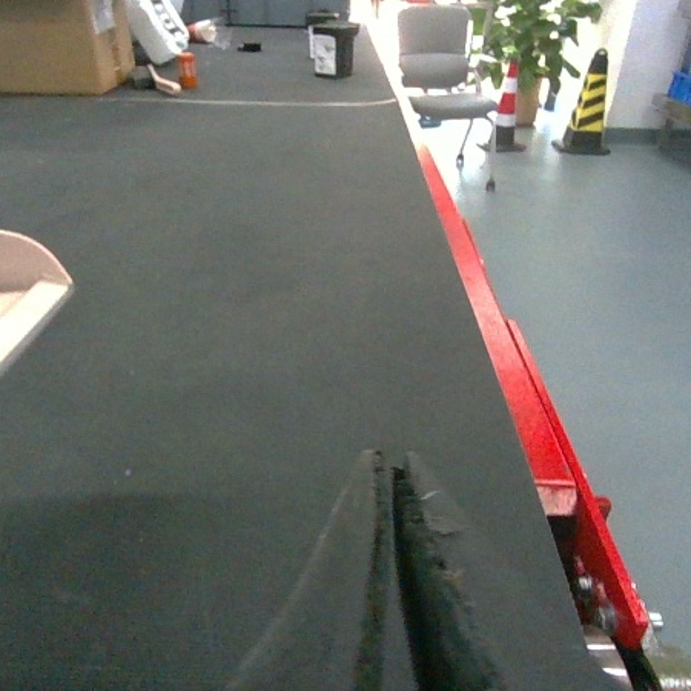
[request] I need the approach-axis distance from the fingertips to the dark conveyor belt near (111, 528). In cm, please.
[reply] ~20 cm
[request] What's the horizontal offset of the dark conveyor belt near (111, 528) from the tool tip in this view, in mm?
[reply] left: 150 mm
